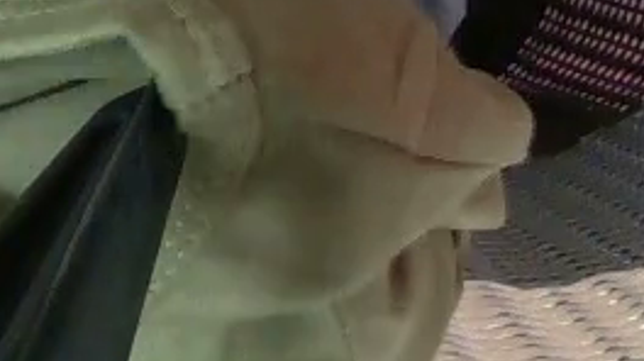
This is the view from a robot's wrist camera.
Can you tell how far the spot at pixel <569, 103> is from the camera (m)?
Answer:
Maybe 0.588 meters.
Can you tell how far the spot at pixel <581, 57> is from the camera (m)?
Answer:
Maybe 0.593 meters.
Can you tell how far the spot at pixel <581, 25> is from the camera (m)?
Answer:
Maybe 0.596 meters.
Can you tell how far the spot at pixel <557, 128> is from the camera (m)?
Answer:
Maybe 0.581 meters.
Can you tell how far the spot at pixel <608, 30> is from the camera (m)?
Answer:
Maybe 0.580 meters.
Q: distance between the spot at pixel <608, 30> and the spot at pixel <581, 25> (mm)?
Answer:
Straight line: 23 millimeters.
